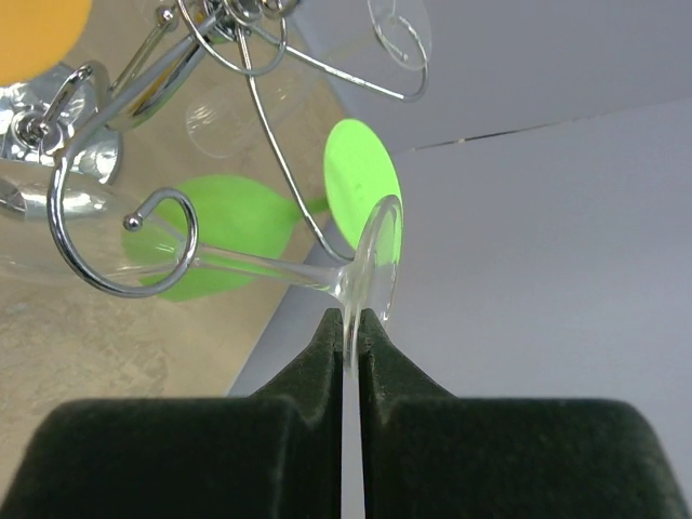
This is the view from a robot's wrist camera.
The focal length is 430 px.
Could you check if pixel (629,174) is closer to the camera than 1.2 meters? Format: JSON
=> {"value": true}
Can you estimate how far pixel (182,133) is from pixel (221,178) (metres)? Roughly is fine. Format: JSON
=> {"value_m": 0.28}
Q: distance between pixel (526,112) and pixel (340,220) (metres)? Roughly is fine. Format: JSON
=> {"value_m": 0.53}
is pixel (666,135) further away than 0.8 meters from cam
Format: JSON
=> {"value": false}
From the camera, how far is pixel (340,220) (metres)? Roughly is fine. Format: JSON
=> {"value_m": 0.20}
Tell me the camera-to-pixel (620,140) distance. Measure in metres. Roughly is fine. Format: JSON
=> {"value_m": 0.53}
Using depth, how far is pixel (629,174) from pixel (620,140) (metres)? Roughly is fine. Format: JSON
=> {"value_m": 0.07}
